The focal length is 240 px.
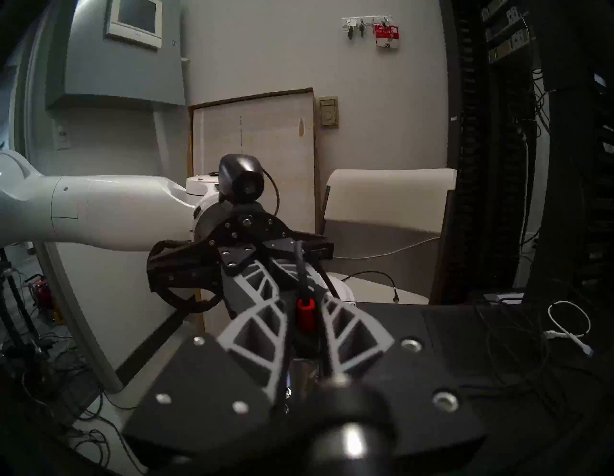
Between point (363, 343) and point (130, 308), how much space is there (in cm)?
132.3

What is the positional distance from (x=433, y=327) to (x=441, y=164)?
0.922 metres

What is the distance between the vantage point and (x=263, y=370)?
2.66 inches

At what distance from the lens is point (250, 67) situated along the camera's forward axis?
101.5 centimetres

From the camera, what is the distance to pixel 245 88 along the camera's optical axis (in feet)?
3.447

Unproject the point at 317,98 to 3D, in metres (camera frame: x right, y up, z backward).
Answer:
(0.065, 0.607, -1.014)

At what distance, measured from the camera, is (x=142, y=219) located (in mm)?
248

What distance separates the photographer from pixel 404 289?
1.219 m

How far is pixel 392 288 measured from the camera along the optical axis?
862 mm

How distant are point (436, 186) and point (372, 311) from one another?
532 mm

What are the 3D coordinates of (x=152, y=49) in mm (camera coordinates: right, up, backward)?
(-650, 791, -823)

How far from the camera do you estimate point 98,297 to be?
86.2 centimetres

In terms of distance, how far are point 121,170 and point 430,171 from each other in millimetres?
1278

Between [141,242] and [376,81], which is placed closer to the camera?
[141,242]

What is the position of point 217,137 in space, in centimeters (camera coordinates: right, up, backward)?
(-40.5, 44.9, -106.6)

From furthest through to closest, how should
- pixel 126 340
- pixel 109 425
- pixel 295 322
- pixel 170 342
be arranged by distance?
pixel 170 342 > pixel 126 340 > pixel 109 425 > pixel 295 322

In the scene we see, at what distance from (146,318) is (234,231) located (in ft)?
4.282

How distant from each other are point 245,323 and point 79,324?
41.00 inches

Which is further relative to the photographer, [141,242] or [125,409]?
[125,409]

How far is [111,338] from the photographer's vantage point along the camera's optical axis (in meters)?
0.905

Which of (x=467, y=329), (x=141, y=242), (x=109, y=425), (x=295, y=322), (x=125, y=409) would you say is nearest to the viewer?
(x=295, y=322)

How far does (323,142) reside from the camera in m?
1.074
